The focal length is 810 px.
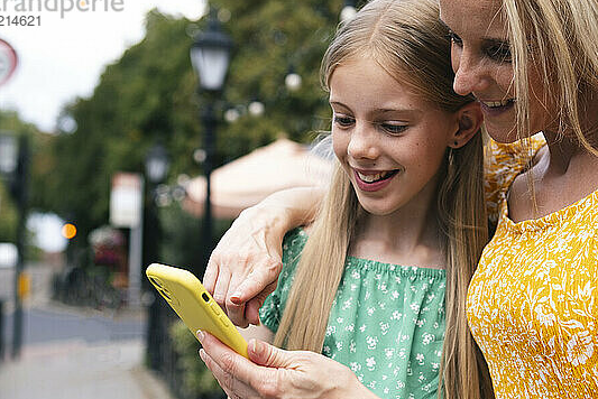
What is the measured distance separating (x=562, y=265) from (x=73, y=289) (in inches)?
1104

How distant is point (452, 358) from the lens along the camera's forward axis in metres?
1.70

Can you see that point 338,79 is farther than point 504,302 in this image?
Yes

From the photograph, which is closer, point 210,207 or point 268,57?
point 210,207

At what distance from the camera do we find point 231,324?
1.43m

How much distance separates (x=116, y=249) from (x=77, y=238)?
26.2 ft

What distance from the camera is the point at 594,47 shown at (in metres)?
1.27

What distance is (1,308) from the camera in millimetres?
13532

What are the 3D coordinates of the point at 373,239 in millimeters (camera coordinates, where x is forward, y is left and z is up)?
(1910, -175, -94)

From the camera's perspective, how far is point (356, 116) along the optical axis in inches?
66.0

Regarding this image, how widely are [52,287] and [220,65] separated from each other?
94.2 feet

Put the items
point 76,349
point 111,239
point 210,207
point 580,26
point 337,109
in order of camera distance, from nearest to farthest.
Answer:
point 580,26, point 337,109, point 210,207, point 76,349, point 111,239

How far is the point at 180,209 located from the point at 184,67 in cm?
1280

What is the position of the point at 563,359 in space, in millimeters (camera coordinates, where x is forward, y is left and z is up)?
(1317, -430, -259)

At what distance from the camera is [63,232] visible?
3198cm

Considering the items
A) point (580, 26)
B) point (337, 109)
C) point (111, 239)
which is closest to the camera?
point (580, 26)

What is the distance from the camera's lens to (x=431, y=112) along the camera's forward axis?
1.70 m

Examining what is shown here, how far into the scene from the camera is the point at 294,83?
9838mm

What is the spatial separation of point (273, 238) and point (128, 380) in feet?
33.0

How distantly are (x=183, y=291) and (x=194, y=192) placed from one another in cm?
788

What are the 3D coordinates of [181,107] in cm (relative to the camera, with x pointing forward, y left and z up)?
(2061, 300, 236)

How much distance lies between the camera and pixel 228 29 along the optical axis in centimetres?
1915

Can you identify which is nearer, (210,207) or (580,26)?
(580,26)
